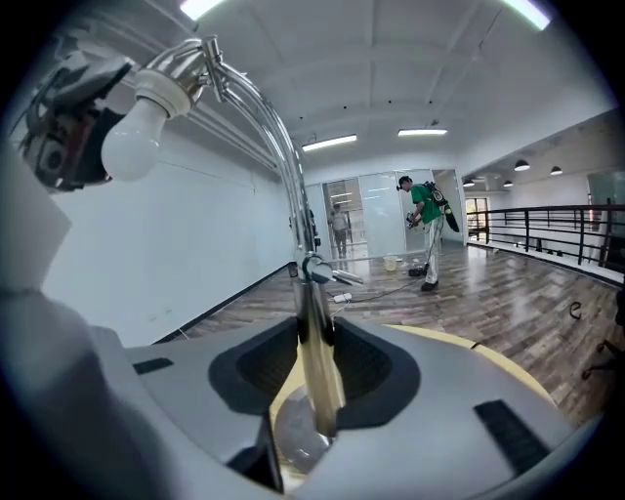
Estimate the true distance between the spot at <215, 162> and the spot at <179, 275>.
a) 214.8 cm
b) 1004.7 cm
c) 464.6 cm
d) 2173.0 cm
a) 214.8 cm
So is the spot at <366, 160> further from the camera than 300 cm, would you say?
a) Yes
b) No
a) Yes
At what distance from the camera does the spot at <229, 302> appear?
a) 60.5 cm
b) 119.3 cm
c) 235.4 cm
c) 235.4 cm
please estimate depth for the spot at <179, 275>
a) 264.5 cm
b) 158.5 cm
b) 158.5 cm
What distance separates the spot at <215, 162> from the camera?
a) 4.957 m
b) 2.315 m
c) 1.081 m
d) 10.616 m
b) 2.315 m
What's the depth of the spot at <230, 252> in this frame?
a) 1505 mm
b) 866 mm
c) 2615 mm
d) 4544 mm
c) 2615 mm
